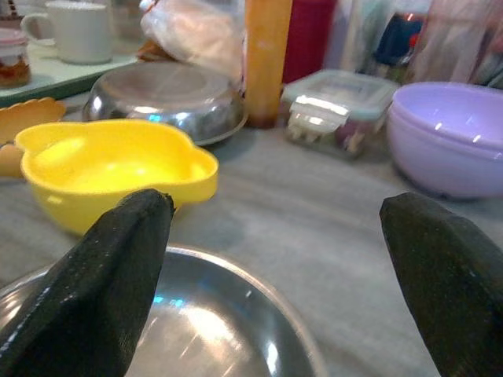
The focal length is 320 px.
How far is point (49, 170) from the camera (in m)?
0.227
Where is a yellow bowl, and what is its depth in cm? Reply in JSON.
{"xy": [110, 169], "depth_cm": 26.6}
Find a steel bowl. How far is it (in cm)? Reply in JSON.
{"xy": [212, 322], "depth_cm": 15.1}
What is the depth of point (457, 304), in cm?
6.4
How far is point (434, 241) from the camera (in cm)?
7.2
